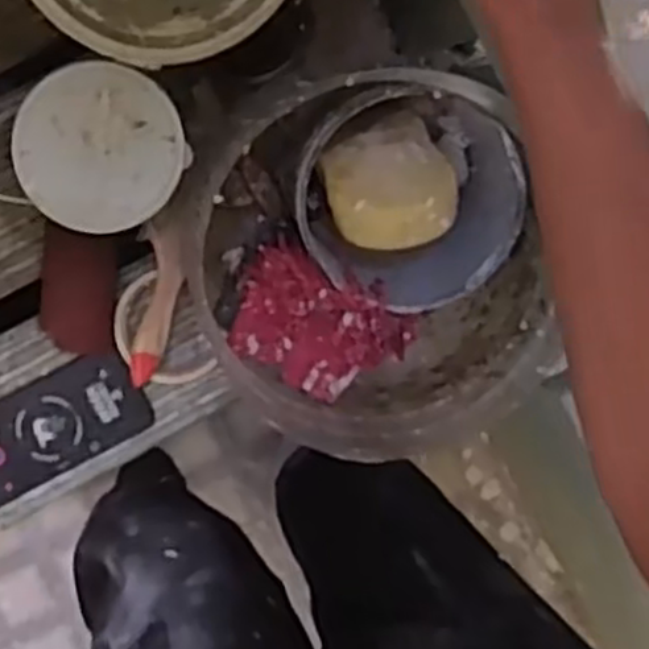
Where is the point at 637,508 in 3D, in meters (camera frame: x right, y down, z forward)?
(0.120, 0.070, 0.403)

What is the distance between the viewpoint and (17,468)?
0.782 meters

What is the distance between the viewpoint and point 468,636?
636mm

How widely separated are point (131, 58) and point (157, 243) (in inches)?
7.87

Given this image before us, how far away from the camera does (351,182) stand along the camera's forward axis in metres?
0.637

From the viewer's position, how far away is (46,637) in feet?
4.555

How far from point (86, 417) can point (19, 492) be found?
0.084 metres

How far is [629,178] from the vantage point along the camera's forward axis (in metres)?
0.416

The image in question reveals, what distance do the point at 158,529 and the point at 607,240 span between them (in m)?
0.537

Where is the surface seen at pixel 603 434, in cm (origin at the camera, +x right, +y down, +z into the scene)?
(11.1, 4.3, 41.7)

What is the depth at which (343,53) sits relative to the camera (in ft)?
2.576

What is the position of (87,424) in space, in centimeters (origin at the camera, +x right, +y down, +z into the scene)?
(-19.1, 8.0, 78.8)

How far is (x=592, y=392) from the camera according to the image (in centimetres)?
42.3

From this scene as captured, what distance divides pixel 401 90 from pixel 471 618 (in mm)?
335

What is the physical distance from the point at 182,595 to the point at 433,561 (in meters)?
0.184

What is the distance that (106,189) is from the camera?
614mm

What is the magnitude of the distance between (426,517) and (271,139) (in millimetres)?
334

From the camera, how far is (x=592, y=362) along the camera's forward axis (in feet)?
1.380
